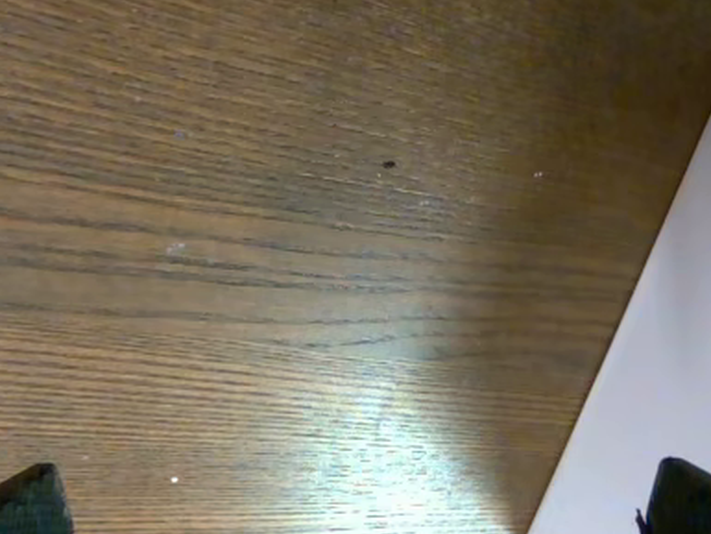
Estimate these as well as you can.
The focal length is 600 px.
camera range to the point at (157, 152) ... 5 inches
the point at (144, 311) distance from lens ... 6 inches
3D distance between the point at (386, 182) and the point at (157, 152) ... 2 inches
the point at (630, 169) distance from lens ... 7 inches
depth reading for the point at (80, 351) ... 6 inches
